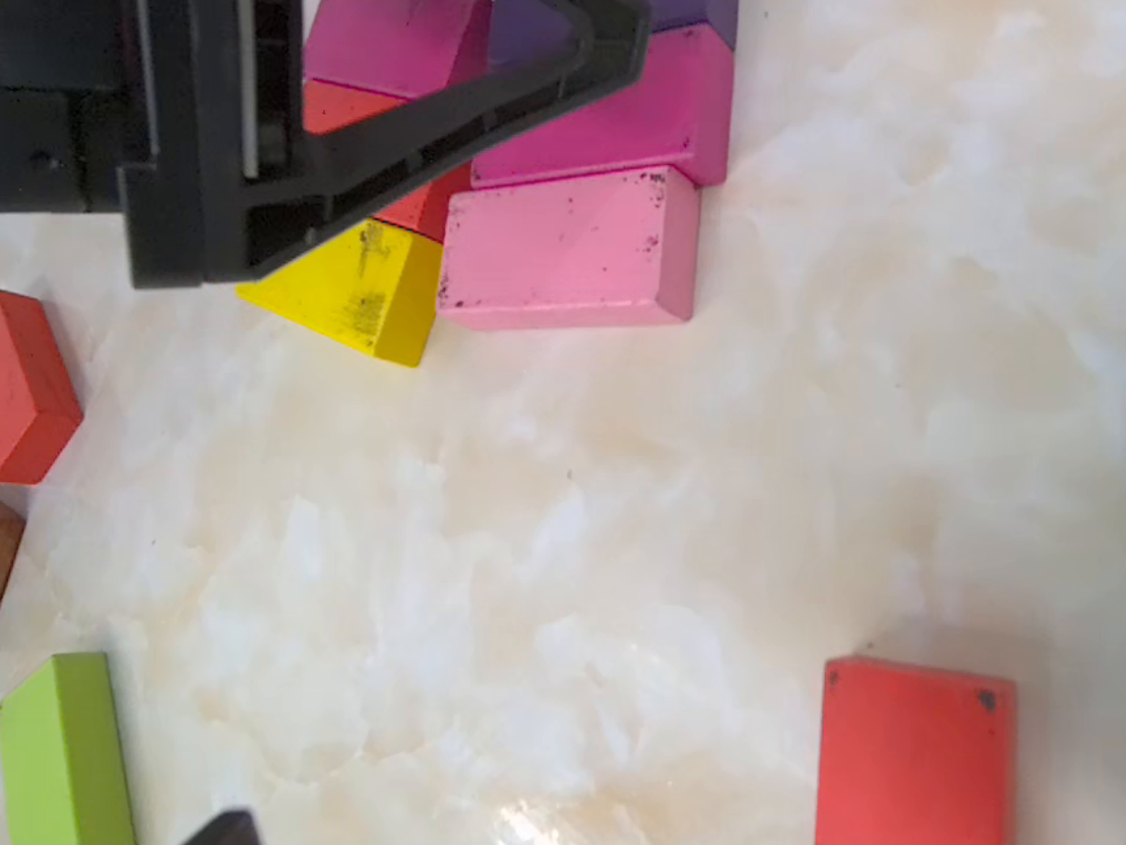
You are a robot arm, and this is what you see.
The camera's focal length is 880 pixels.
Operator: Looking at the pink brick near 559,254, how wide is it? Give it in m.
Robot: 0.030
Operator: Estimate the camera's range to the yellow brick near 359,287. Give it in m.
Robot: 0.218
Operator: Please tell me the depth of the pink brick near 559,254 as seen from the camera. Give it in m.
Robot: 0.191
